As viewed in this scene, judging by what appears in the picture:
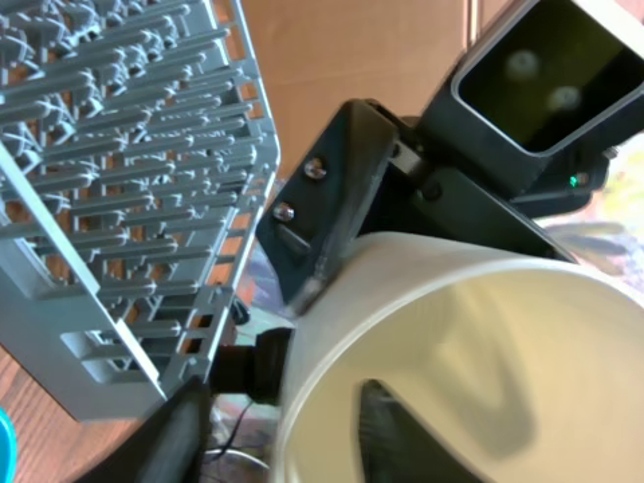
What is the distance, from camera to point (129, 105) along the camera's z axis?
0.412 m

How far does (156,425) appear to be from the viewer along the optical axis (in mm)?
67

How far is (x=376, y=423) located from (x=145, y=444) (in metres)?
0.038

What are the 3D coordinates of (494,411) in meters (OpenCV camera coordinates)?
(0.051, 0.050, 0.132)

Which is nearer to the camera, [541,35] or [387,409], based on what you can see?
[387,409]

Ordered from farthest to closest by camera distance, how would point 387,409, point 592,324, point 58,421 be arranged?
point 58,421 → point 592,324 → point 387,409

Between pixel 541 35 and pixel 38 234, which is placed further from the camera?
pixel 38 234

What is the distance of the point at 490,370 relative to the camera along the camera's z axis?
134 millimetres

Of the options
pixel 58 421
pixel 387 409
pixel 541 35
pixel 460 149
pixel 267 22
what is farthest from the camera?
pixel 267 22

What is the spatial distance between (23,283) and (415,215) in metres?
0.251

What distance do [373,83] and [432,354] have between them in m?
0.825

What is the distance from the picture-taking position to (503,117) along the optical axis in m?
0.148

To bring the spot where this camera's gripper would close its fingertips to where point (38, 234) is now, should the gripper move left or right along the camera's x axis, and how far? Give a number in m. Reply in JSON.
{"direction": "left", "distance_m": 0.155}

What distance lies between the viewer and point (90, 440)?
0.379 meters

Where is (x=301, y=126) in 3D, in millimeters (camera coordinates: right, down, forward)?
(-46, -248, 941)

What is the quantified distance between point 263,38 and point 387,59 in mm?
246

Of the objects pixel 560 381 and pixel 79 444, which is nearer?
pixel 560 381

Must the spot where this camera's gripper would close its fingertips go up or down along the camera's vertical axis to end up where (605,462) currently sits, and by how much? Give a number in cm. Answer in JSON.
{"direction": "down", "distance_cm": 2.2}

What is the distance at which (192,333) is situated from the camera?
1.395ft

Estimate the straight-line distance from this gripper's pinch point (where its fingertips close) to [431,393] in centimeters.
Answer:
6.3

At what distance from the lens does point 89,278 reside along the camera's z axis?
0.262 metres

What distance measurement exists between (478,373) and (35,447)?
13.90 inches

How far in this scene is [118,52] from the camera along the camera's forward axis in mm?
344

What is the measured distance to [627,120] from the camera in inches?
5.73

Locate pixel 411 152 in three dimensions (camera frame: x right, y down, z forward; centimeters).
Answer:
(3.2, -3.2, 15.9)

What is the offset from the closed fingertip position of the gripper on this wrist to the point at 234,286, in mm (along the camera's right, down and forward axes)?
(-89, 16, 385)

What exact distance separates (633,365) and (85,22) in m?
0.471
